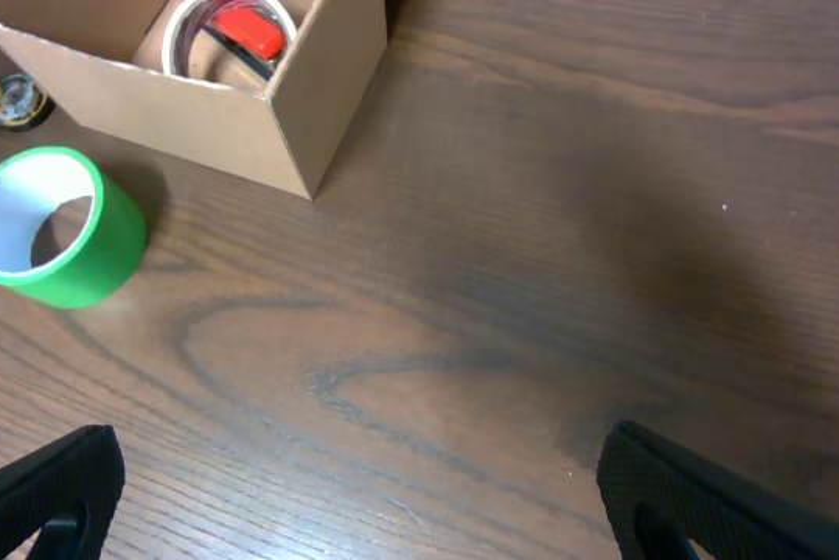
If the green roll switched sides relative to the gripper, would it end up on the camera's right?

yes

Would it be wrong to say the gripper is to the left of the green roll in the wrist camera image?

yes

